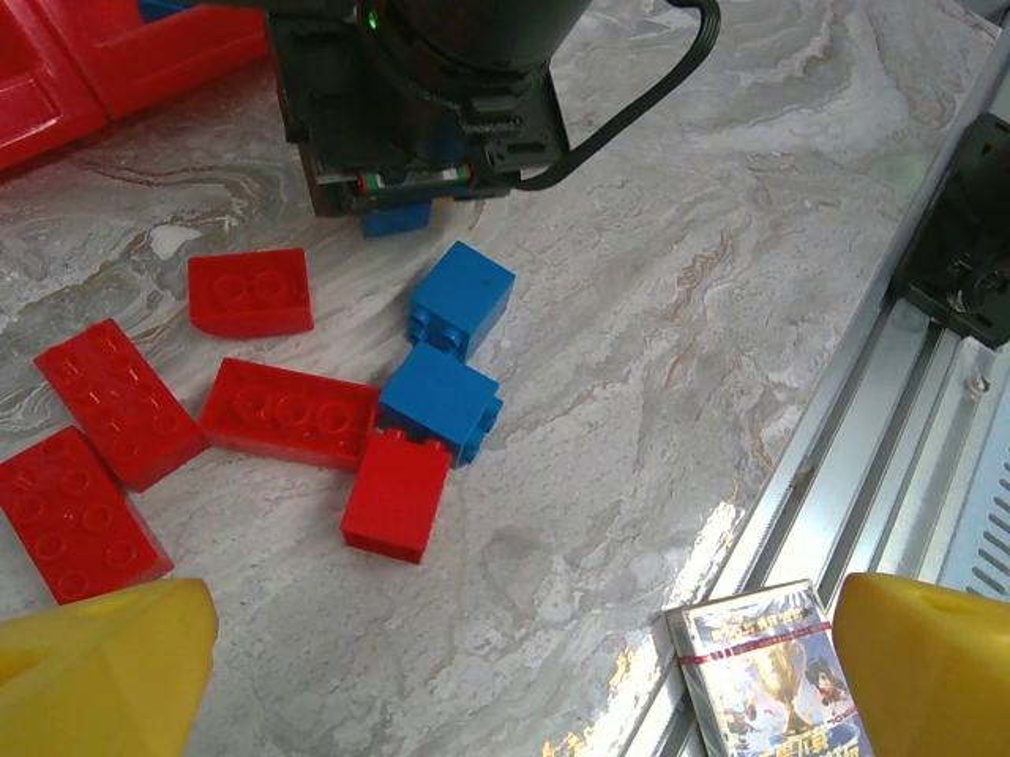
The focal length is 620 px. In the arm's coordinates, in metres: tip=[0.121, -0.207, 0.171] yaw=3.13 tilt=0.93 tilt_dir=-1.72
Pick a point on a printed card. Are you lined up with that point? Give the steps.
Printed card: at (766, 663)
Spot straight below the gripper: (447, 659)
Offset right in the picture ≈ 0.121 m
Offset up in the picture ≈ -0.002 m
Picture right, in the arm's axes = (cos(yaw), sin(yaw)) = (cos(3.13), sin(3.13)) = (-1.000, 0.012)
Picture up, in the arm's axes = (-sin(yaw), cos(yaw)) = (-0.012, -1.000)
Move = offset right · picture right + offset up · picture up = 0.121 · (-1.000, 0.012) + (-0.002) · (-0.012, -1.000) = (-0.121, 0.003) m
New position = tip + move = (0.121, -0.207) + (-0.121, 0.003) = (0.000, -0.204) m
Length of the move = √((-0.121)² + 0.003²) = 0.121 m
Lined up (within 0.02 m)? 0.121 ≥ 0.02, so no
